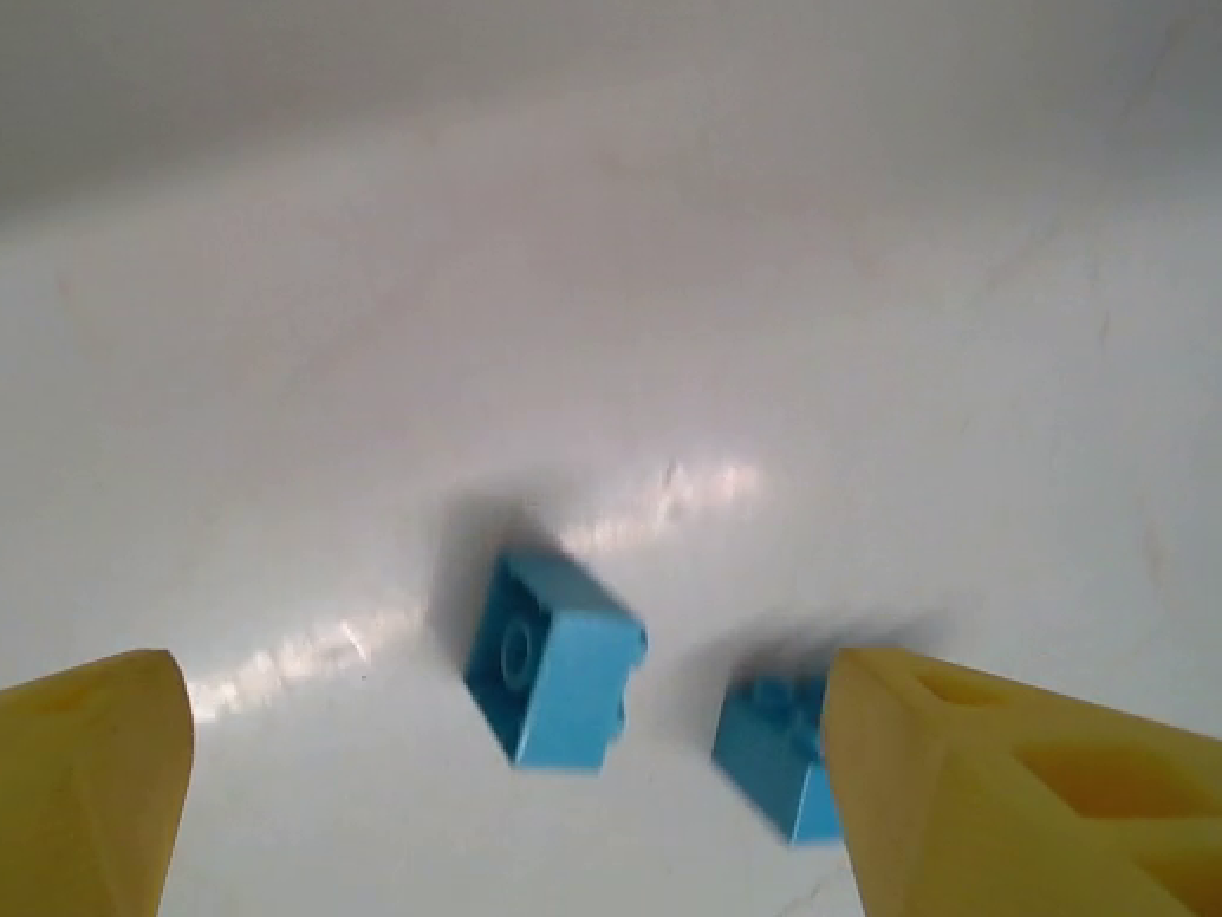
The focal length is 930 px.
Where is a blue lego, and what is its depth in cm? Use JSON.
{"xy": [561, 648], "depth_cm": 17.0}
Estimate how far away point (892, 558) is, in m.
0.234
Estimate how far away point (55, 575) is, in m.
0.170
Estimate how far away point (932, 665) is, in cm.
8.5
